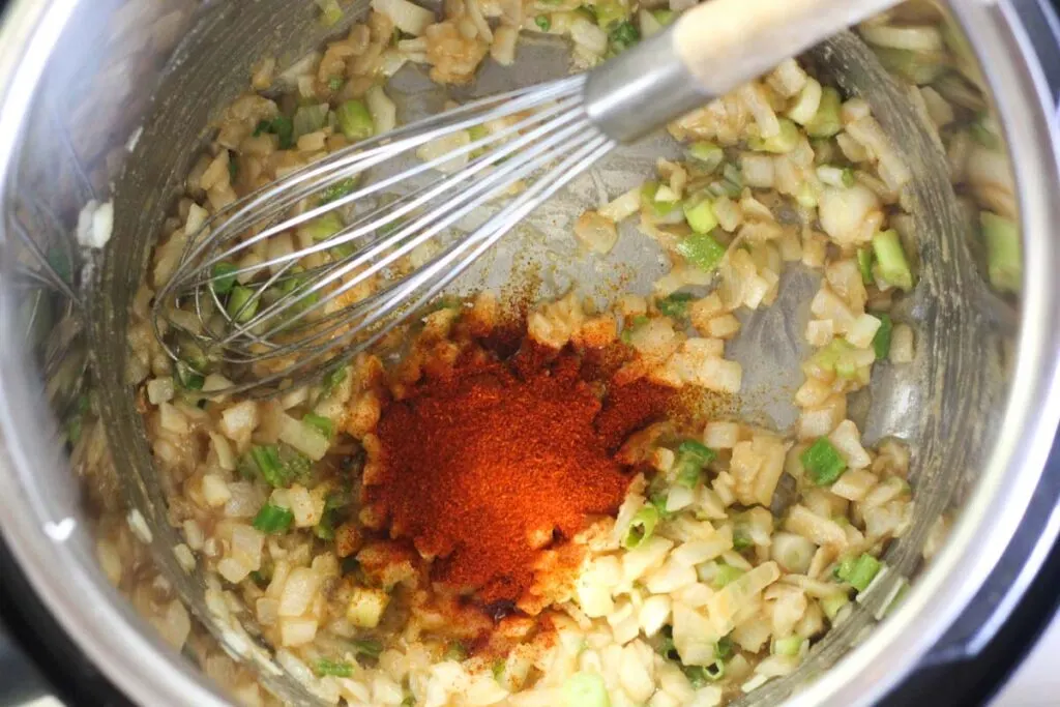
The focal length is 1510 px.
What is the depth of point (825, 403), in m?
0.352
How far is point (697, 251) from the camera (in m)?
0.355
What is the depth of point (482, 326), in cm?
36.2
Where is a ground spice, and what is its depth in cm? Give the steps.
Position in the image: (502, 467)
Opposite edges: (390, 530), (657, 386)
Size in pixels = sqrt((657 - 390)**2 + (530 - 386)**2) = 303 px
Actual size ~ 7.0 cm
Depth = focal length * actual size / size in pixels = 1510 * 7.0 / 303 = 34.9 cm
